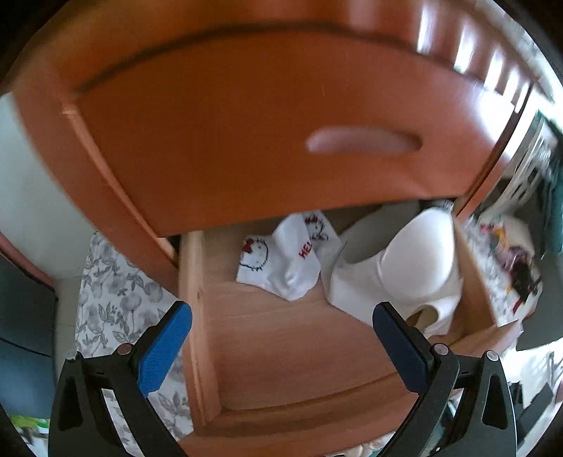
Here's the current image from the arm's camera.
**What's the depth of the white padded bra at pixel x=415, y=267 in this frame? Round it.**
0.19 metres.

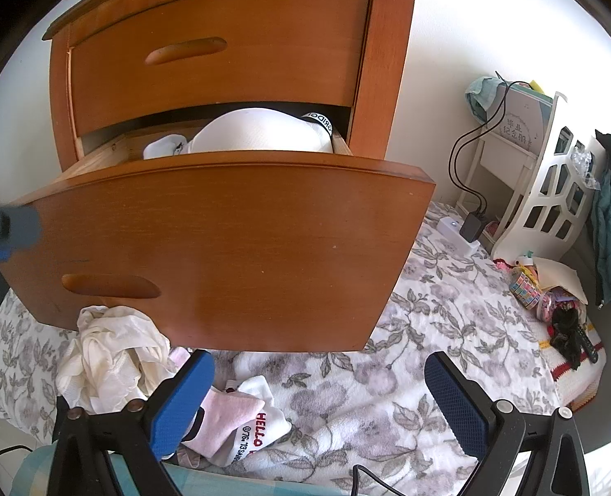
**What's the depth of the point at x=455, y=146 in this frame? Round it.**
0.58 metres.

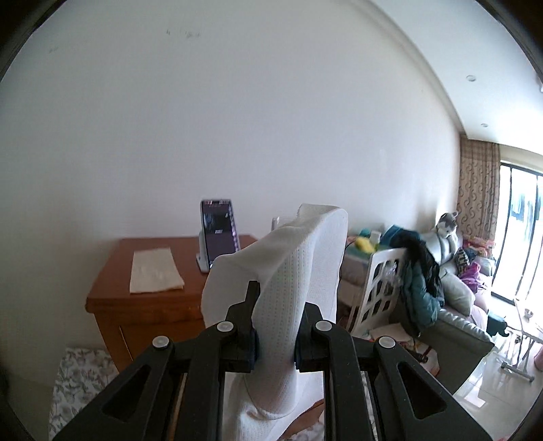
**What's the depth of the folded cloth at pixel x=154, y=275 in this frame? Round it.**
0.35 metres.

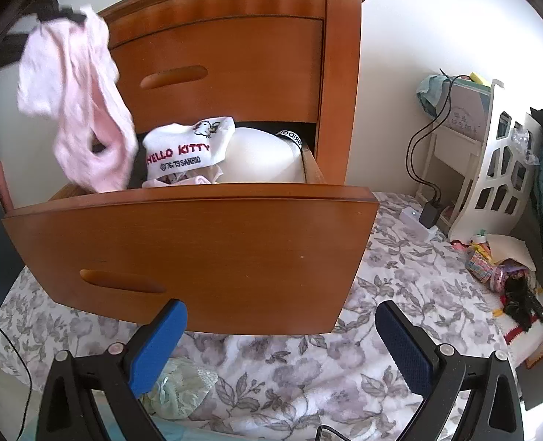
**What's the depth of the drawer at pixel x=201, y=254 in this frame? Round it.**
0.13 metres.

